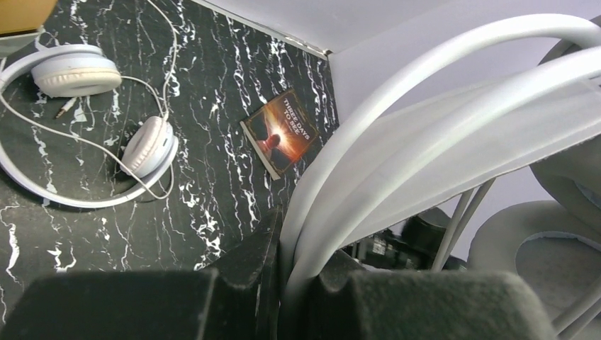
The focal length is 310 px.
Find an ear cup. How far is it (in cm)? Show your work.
Pixel: (149, 145)
Opposite edges: (130, 169), (169, 123)
Span in the image = sqrt((169 - 130)^2 + (169 - 123)^2) = 60 px
Real span: about 8.0 cm
Distance = focal length * real span / span in the image = 310 * 8.0 / 60 = 41.3 cm
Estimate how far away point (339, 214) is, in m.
0.079
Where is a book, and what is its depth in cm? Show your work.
Pixel: (281, 131)
Opposite edges: (264, 105), (299, 159)
Span in the image = sqrt((299 - 264)^2 + (159 - 105)^2) = 64 px
Real span: about 14.7 cm
Distance = focal length * real span / span in the image = 310 * 14.7 / 64 = 71.2 cm
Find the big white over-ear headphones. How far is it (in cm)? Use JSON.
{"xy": [74, 72], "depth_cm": 34.4}
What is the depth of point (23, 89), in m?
0.363
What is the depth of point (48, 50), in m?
0.338
